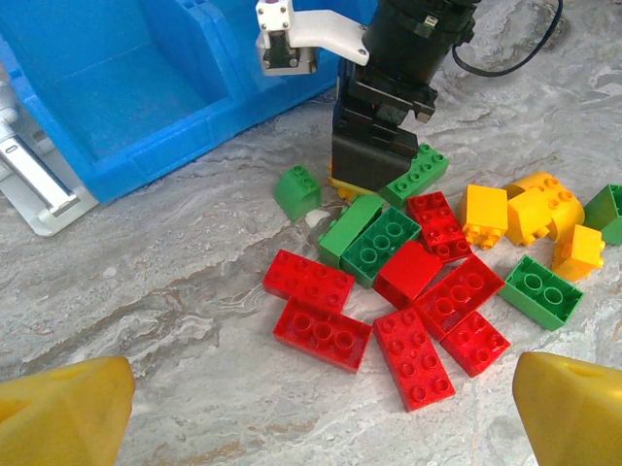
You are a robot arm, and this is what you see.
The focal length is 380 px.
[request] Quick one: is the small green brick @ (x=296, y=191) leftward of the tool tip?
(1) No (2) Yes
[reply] 2
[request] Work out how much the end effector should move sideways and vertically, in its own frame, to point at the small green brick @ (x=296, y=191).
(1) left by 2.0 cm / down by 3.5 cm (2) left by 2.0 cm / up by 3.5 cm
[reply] 1
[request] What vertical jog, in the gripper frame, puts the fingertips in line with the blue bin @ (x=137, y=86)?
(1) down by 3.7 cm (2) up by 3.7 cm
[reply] 2
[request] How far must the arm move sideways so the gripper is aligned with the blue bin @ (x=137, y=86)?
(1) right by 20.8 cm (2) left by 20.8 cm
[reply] 2
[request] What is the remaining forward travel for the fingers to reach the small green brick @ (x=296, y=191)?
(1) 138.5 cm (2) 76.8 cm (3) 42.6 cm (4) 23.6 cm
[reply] 4
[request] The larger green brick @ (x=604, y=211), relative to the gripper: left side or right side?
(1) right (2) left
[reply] 1
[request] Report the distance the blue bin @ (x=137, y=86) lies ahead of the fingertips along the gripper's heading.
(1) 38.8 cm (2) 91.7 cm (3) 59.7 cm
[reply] 1
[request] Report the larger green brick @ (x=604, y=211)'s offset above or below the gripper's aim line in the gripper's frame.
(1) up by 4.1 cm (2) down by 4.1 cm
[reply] 2
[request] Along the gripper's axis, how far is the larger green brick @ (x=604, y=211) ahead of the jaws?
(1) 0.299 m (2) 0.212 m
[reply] 2
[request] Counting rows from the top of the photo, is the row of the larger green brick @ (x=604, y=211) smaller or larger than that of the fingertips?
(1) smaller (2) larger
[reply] 1
